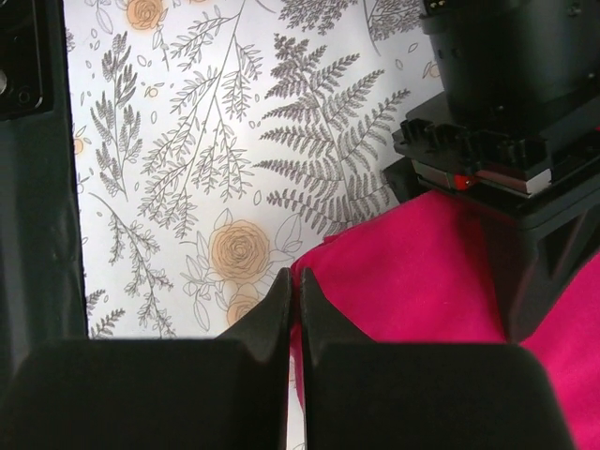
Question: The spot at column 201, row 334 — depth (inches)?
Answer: 9.4in

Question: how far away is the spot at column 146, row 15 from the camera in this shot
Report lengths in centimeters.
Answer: 24.4cm

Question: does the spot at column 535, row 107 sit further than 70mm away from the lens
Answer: Yep

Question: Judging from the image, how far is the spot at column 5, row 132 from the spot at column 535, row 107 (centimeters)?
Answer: 32.7cm

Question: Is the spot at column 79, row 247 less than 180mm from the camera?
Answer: Nope

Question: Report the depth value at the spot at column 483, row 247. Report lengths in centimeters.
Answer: 16.4cm

